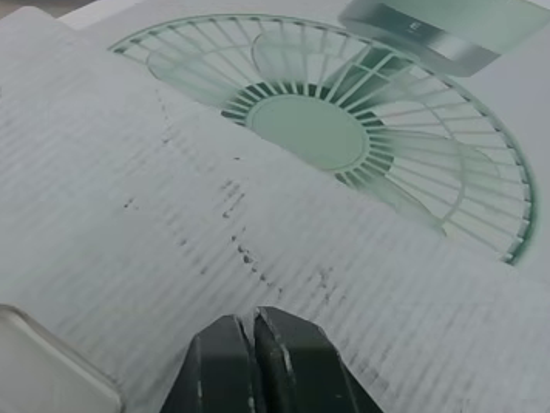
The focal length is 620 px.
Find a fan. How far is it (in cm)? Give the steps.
Location: (329, 95)
Edge pixels: (193, 17), (534, 208)
Size in the image = sqrt((534 - 193)**2 + (208 - 17)**2) = 391 px
Real size ~ 10.5 cm
Distance = focal length * real size / size in the image = 620 * 10.5 / 391 = 16.6 cm
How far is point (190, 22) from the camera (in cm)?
17.7
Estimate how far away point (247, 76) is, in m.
0.162
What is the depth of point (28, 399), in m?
0.095
